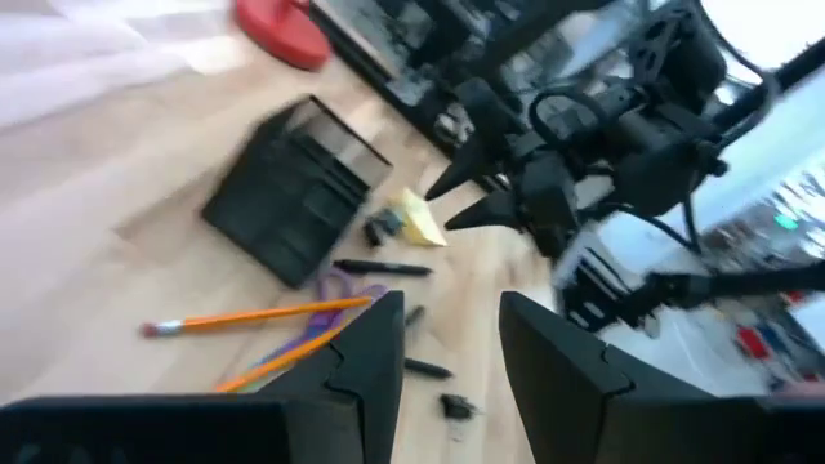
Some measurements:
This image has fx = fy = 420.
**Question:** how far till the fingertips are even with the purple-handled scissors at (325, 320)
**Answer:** Something like 0.182 meters.

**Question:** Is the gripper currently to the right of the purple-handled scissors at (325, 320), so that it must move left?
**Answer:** yes

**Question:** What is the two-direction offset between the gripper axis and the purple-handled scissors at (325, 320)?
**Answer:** Go 0.081 meters left and 0.115 meters down.

